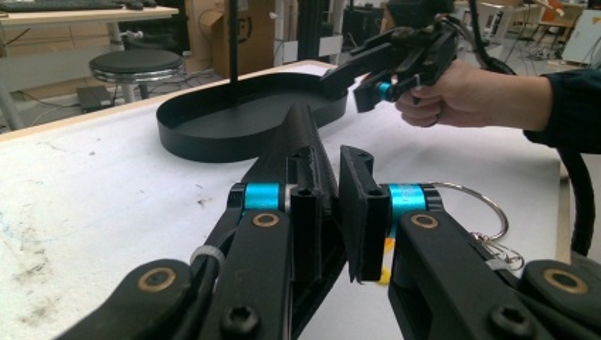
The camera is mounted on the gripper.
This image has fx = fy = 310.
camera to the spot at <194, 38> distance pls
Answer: ~101.3 in
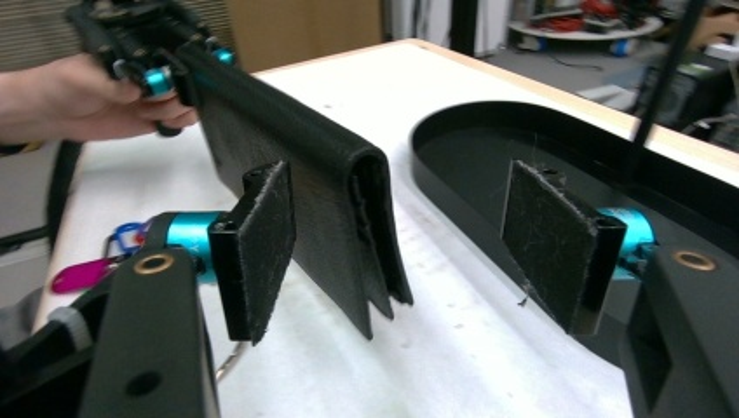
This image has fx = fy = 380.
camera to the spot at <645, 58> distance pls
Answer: ~93.6 in
